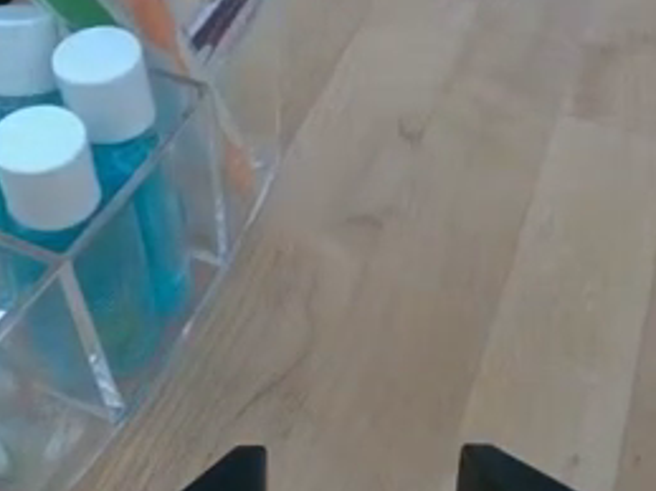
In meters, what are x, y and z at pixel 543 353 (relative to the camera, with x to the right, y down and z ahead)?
(0.069, 0.035, 0.265)

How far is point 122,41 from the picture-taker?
21.5cm

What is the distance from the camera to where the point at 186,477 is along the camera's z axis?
233mm

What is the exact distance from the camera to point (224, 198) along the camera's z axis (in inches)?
11.92

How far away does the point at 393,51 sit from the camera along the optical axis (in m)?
0.36

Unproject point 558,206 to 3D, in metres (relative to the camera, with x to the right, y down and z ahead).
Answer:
(0.084, -0.014, 0.307)

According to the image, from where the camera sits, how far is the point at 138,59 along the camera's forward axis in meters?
0.21

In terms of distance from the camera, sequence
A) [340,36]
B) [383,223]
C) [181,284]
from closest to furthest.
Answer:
[181,284] → [383,223] → [340,36]

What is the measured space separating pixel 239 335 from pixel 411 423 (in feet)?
0.21

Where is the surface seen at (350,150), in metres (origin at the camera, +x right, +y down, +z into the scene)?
(0.008, -0.036, 0.324)

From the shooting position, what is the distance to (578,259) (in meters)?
0.29

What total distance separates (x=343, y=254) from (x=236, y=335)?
49mm

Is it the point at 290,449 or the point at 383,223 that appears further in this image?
the point at 383,223

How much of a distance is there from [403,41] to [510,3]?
5.7 cm

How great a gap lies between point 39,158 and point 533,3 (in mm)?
271

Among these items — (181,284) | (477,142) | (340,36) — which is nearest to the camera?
(181,284)

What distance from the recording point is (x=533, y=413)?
0.821ft

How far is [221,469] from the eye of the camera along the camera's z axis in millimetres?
95

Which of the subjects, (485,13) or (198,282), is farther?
(485,13)

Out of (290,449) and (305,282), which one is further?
(305,282)

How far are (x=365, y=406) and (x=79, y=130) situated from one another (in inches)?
4.67

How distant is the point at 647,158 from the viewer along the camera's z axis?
324mm

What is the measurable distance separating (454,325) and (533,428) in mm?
43
